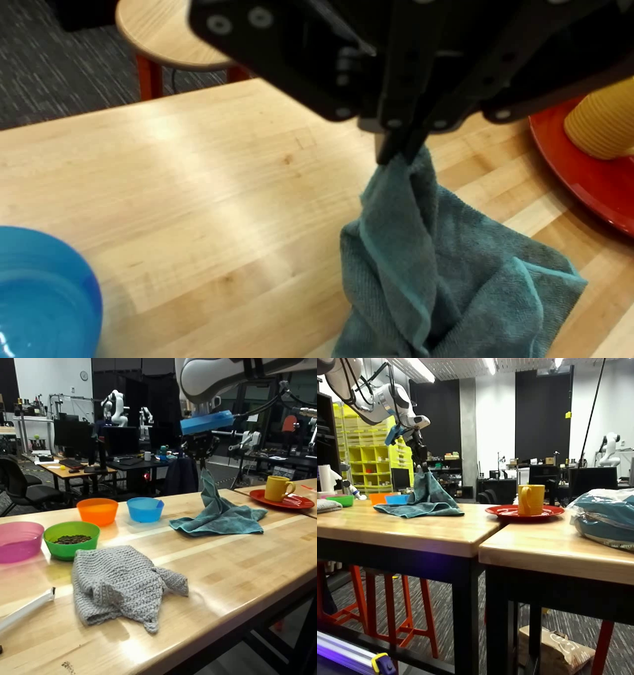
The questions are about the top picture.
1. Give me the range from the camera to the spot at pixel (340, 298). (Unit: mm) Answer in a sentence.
The estimated depth of the spot at pixel (340, 298) from the camera is 237 millimeters.
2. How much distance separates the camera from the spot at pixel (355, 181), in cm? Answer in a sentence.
Measured from the camera, the spot at pixel (355, 181) is 28.6 centimeters away.
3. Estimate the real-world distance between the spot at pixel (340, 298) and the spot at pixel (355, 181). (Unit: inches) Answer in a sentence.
The real-world distance between the spot at pixel (340, 298) and the spot at pixel (355, 181) is approximately 3.6 inches.
